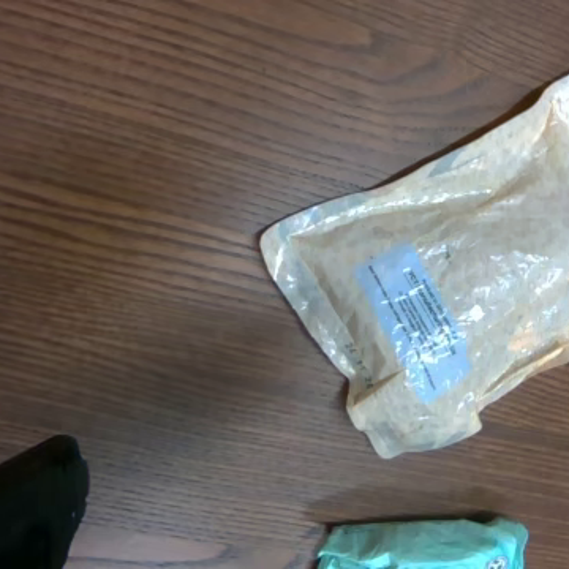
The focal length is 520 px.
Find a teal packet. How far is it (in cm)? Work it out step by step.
Position in the image: (457, 544)
Edges: (324, 543), (525, 543)
Span in the image = 525 - 324 = 201 px
True span: about 11.3 cm
Distance = focal length * true span / span in the image = 520 * 11.3 / 201 = 29.2 cm
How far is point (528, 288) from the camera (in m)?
0.267
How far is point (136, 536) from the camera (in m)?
0.261
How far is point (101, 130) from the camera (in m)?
0.246
